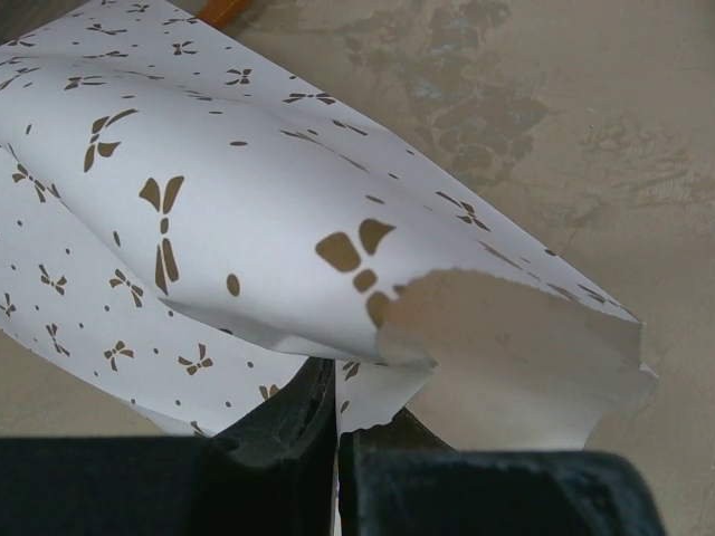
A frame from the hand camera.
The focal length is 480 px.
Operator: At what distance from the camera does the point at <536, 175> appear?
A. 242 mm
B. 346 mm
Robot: B
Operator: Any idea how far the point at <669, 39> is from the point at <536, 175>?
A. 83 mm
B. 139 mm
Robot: B
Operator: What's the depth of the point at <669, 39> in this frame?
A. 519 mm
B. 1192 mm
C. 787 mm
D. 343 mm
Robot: D
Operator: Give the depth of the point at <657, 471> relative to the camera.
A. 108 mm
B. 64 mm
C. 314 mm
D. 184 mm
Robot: C
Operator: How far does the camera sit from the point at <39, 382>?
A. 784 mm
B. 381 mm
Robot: B
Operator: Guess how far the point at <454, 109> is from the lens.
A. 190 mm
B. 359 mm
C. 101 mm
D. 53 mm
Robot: B
